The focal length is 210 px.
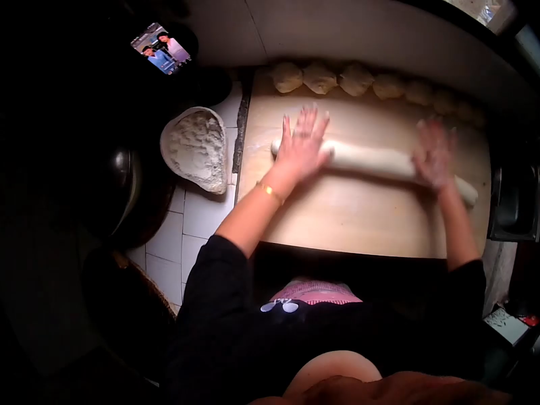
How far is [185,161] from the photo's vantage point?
46.9 centimetres

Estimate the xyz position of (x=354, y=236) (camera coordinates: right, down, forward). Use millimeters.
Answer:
(203, 81, 467)

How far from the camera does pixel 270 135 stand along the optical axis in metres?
0.489

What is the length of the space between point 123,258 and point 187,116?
1.635 ft

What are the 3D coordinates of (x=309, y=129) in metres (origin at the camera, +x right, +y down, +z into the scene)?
(0.079, -0.146, 0.394)

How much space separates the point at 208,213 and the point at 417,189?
536mm

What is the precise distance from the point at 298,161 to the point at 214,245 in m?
0.219

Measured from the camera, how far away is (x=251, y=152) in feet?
1.664

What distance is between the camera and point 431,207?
0.410m

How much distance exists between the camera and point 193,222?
54.1cm

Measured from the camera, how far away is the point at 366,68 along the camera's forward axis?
409mm

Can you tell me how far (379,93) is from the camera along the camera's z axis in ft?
1.398

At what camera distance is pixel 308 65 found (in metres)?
0.444

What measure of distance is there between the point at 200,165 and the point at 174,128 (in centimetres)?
12.0

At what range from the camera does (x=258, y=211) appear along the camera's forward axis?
35.7 centimetres

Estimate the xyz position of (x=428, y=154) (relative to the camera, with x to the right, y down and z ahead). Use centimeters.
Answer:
(34.0, -10.2, 33.9)
